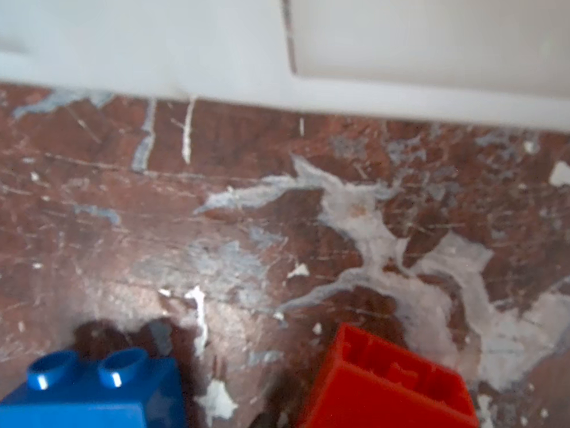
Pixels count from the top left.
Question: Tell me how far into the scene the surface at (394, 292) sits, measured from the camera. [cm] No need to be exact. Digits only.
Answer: 9

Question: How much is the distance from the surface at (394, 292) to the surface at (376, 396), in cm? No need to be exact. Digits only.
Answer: 2

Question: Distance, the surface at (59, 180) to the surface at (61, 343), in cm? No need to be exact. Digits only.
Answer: 4

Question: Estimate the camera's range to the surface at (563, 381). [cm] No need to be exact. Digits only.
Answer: 8

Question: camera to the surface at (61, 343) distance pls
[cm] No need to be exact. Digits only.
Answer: 11

